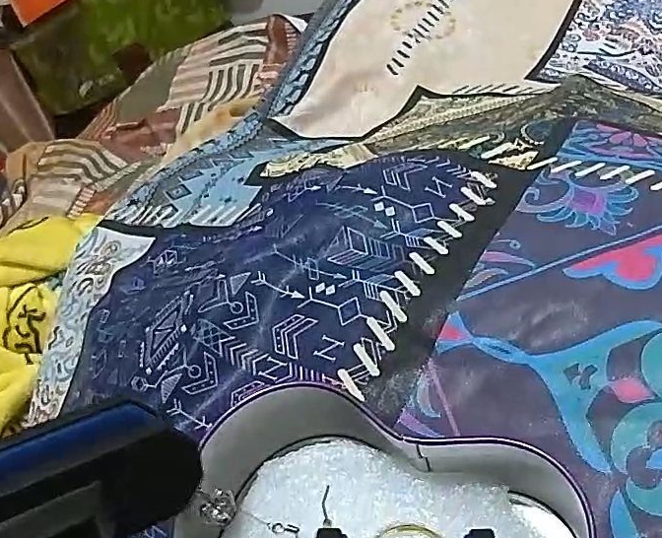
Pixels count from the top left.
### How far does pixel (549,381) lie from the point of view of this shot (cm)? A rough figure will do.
16 cm

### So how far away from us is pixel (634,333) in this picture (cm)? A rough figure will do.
16 cm

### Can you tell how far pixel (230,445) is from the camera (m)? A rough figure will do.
0.15 m

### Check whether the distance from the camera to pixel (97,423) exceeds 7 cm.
yes

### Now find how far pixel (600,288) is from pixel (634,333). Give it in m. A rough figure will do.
0.02 m

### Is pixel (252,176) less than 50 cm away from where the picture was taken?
yes

